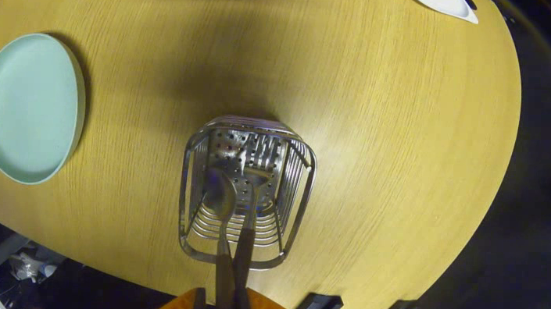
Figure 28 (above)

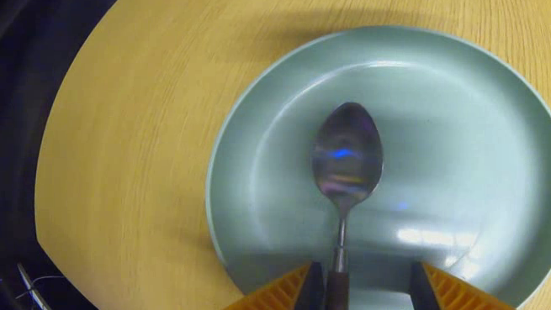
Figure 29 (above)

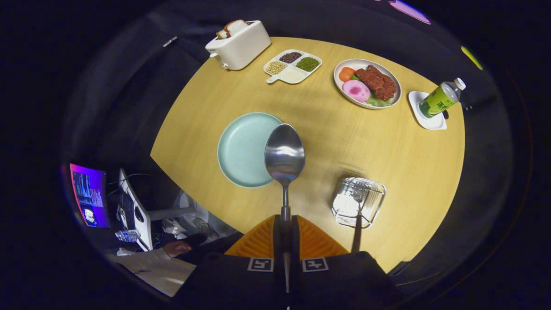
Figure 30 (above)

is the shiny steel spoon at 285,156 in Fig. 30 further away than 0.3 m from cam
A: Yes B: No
B
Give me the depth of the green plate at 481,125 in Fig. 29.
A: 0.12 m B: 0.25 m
A
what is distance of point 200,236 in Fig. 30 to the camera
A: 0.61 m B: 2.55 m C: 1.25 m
C
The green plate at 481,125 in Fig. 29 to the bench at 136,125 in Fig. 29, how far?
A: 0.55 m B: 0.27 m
B
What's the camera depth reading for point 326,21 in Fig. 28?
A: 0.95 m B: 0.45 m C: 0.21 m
C
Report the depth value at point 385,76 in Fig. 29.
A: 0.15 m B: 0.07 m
A
